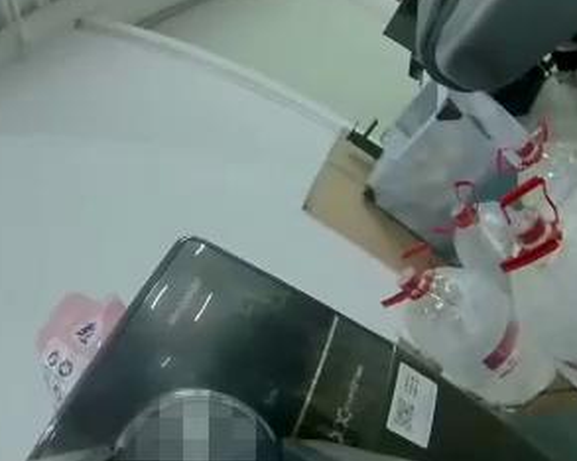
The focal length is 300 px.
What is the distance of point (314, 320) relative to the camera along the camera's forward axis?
0.150 m

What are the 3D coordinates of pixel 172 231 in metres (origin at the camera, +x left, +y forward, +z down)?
(0.386, 0.957, -0.006)

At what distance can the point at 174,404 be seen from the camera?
0.271 ft

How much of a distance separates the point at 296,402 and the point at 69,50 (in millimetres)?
1962

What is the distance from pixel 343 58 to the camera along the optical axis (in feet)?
8.514

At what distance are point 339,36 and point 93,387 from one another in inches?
136.26

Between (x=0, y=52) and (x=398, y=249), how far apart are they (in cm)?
217.3

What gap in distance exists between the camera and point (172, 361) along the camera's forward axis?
4.21 inches

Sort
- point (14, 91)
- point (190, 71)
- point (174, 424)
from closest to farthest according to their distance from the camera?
point (174, 424) < point (14, 91) < point (190, 71)

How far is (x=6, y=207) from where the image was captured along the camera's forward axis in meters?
0.746

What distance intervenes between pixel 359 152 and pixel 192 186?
0.881m

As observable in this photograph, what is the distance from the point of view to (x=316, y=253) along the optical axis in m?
1.158

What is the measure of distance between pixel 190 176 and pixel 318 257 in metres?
0.574

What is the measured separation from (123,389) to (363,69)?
2.995 m

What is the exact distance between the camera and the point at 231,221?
3.527 feet

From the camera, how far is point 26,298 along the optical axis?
0.644 metres

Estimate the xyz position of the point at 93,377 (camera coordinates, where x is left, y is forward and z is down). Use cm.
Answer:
(6.7, 8.1, 5.1)

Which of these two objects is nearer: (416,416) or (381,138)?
(416,416)

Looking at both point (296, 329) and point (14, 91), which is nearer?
point (296, 329)

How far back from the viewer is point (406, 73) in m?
2.987

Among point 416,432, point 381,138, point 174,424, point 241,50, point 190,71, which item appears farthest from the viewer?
point 241,50

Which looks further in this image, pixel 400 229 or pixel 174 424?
pixel 400 229

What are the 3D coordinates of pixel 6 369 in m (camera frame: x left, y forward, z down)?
(0.774, 0.522, 0.368)
